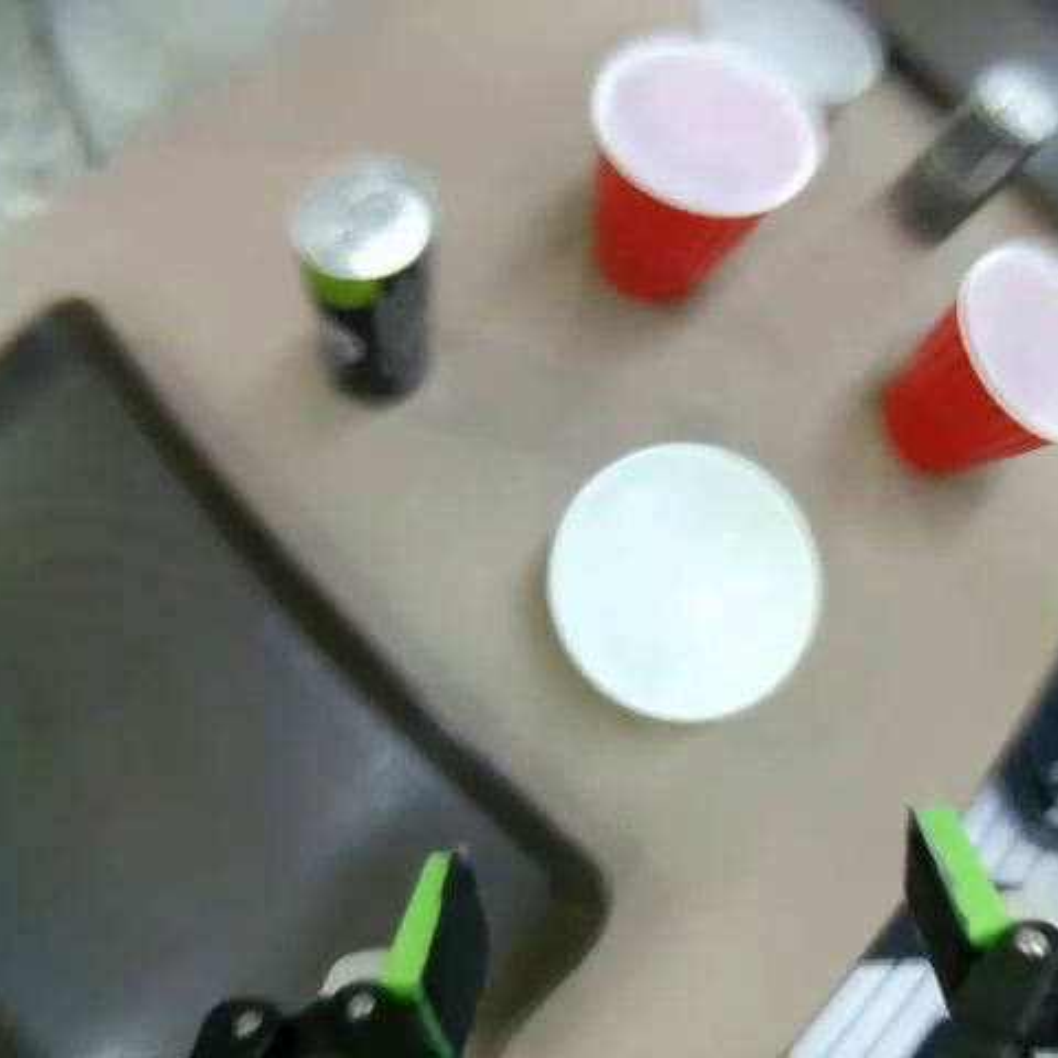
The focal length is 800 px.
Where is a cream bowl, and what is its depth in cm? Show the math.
Pixel: (684, 580)
Opposite edges: (684, 444), (684, 721)
Size in the image = 721 - 444 = 277 px
Actual size ≈ 12.7 cm
Distance from the camera = focal length × actual size / size in the image = 800 × 12.7 / 277 = 36.7 cm
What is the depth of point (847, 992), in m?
0.535
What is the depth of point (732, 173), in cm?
29.5
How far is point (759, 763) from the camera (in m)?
0.362
